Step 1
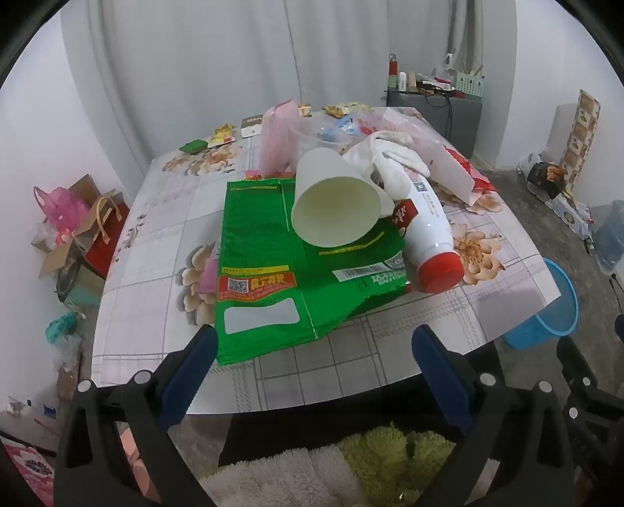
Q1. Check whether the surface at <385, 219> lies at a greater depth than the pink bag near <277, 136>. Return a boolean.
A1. false

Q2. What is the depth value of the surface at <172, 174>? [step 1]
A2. 18.6 inches

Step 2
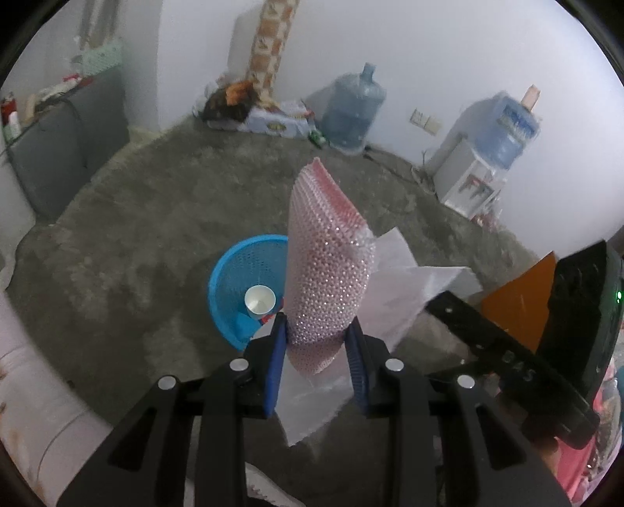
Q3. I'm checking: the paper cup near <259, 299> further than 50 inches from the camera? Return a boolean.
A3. false

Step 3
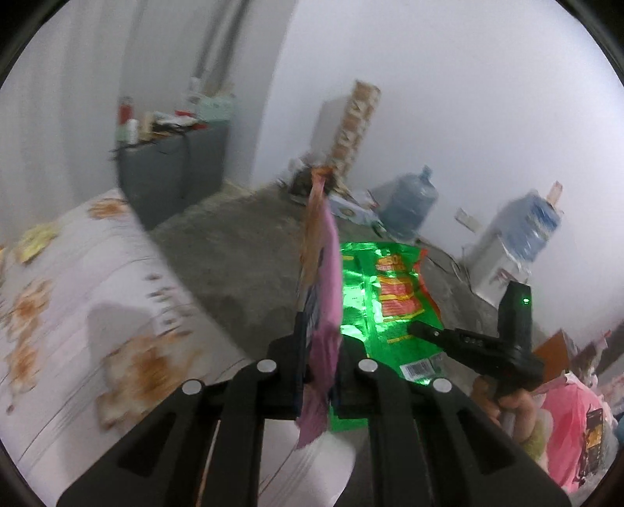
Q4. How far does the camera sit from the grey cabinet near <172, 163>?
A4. 33.0 inches

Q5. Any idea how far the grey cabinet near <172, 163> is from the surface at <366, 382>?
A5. 43.2 inches

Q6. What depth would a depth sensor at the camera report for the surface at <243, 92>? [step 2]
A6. 33.0 inches

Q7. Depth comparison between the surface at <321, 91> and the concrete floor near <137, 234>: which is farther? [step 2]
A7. the surface at <321, 91>

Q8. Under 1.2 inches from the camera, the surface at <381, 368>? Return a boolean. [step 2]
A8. false

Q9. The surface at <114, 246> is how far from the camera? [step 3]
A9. 10.4 inches

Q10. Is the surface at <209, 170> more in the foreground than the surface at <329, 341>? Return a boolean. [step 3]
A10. false

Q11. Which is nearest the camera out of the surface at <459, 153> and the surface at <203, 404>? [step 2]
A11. the surface at <203, 404>

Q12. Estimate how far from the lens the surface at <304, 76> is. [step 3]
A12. 41.7 inches

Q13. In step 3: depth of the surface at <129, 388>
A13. 6.2 inches

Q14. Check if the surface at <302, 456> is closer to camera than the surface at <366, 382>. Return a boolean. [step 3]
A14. false

